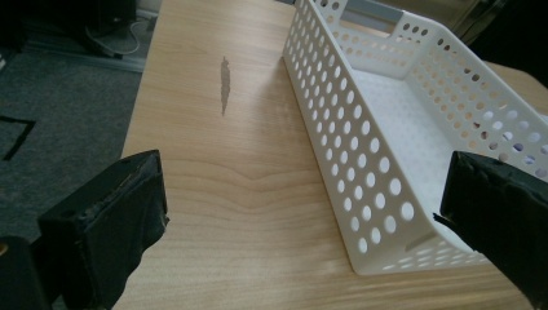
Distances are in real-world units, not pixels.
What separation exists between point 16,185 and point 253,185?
0.832 metres

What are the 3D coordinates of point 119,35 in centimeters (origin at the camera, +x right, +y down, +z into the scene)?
(-67.3, -52.2, 121.2)

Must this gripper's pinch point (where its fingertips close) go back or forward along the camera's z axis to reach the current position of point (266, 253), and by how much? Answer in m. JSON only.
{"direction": "forward", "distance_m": 0.070}

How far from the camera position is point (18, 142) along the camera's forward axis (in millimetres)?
793

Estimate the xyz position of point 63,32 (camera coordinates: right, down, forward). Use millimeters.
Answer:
(-844, -492, 1117)

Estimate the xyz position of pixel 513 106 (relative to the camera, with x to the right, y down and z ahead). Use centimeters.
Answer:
(24.4, -5.0, 28.3)

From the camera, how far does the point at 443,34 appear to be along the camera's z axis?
0.348m

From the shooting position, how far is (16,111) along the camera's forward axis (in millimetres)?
848

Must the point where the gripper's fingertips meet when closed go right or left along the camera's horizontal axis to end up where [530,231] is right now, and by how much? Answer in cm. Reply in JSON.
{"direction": "right", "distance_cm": 4.8}

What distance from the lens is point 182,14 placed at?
1.086ft

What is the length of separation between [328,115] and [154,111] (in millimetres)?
141

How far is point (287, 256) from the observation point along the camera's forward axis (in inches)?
7.26

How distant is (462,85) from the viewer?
0.335 m

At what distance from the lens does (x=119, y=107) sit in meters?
0.983

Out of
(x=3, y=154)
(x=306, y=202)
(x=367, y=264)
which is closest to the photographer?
(x=367, y=264)

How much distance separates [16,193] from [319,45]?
862 millimetres

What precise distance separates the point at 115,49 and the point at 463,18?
181.7 cm

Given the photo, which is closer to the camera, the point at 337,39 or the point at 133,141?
the point at 133,141

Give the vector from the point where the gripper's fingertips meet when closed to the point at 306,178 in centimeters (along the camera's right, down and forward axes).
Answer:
(1.7, 1.8, 12.2)

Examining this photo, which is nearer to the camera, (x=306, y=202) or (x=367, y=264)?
(x=367, y=264)

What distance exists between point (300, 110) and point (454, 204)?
0.709 feet

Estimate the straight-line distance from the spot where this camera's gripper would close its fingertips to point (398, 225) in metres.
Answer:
0.081

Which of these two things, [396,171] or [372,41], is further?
[372,41]

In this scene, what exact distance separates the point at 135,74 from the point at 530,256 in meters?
1.258

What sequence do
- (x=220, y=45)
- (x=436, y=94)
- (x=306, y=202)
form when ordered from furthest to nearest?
(x=436, y=94)
(x=220, y=45)
(x=306, y=202)

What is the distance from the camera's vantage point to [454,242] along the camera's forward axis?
139 millimetres

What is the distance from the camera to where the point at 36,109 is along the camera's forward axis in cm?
87.7
